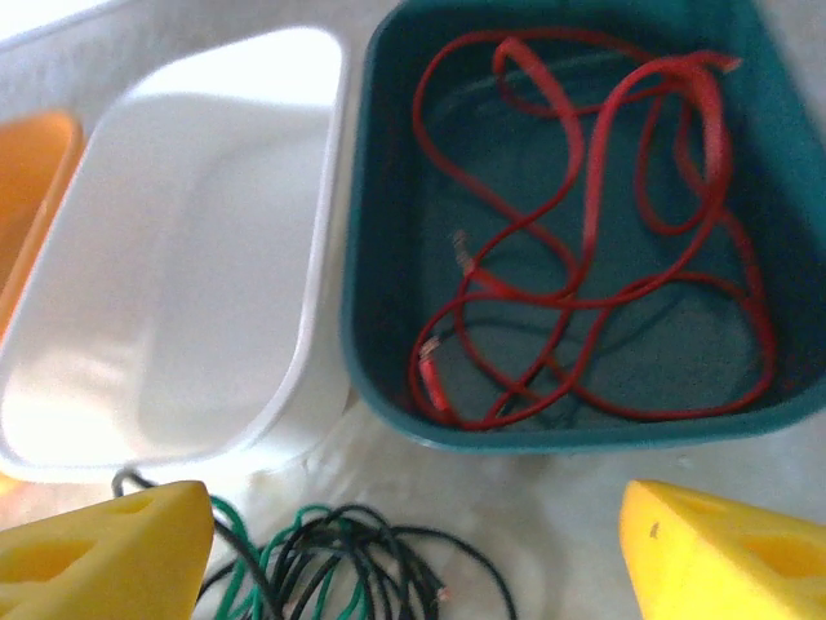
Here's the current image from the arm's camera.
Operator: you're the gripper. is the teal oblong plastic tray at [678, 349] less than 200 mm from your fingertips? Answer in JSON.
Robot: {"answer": true}
